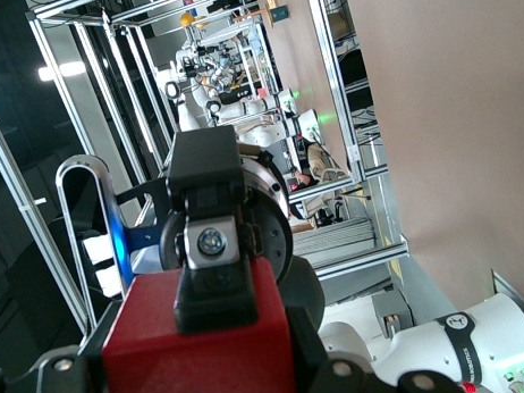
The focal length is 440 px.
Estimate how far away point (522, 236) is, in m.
0.750
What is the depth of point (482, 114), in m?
0.759
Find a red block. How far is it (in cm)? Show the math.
Location: (225, 382)
Edges: (105, 369), (289, 344)
Apparent size = √((289 - 105)² + (369 - 344)²) = 186 px
Physical size ≈ 5.0 cm
Distance = focal length · physical size / apparent size = 440 · 5.0 / 186 = 11.8 cm
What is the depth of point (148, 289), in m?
0.142
